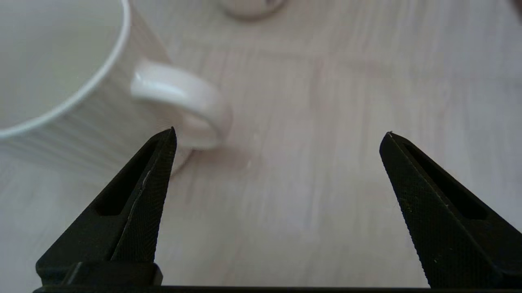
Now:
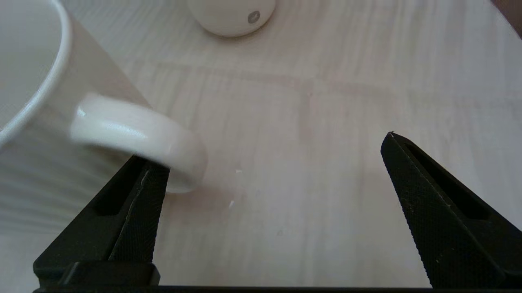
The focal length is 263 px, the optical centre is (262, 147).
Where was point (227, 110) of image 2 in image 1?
[246, 82]
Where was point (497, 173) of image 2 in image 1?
[484, 140]
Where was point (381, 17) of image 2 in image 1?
out of view
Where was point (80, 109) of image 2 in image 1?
[135, 70]
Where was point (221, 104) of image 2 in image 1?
[241, 77]
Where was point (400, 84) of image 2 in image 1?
[403, 61]
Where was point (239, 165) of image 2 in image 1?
[257, 130]
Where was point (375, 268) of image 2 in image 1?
[371, 216]
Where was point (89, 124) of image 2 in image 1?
[142, 83]
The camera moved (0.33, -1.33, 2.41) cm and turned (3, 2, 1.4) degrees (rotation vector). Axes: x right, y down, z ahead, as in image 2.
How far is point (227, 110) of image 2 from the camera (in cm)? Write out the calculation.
Match in image 1: (246, 82)
Lens distortion: small
With the camera's turn undone = (246, 82) rotated by (-3, -2, -1.4) degrees = (236, 97)
Shift in y = 97 - 110 = -13 px
Pixels from centre = 97 - 147 = -50 px
Depth = (focal length * move down - pixels from centre * move ahead) / shift = (263 * (-1.33) - (-50) * 2.41) / (-13) = (-349.79 - (-120.5)) / (-13) = -229.29 / (-13) = 17.6 cm
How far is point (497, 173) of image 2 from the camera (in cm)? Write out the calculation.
Match in image 1: (484, 140)
Lens distortion: small
With the camera's turn undone = (484, 140) rotated by (-3, -2, -1.4) degrees = (469, 149)
Shift in x = 469 - 497 = -28 px
Pixels from centre = 469 - 262 = 207 px
Depth = (focal length * move right - pixels from centre * move ahead) / shift = (263 * 0.33 - 207 * 2.41) / (-28) = (86.79 - 498.87) / (-28) = -412.08 / (-28) = 14.7 cm
